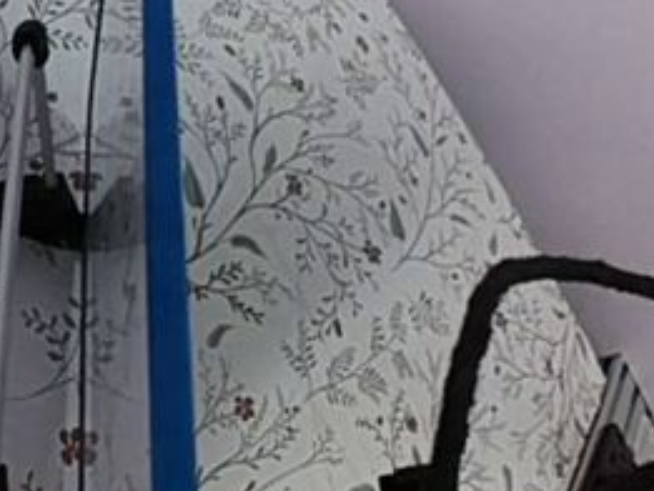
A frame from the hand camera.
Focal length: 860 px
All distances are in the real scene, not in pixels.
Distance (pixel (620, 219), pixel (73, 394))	60.3 cm
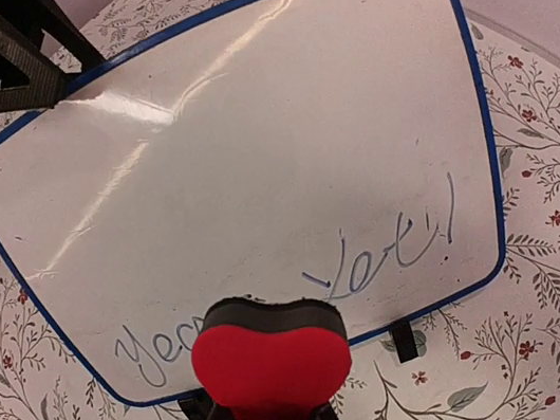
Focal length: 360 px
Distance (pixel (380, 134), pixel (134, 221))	13.6 cm
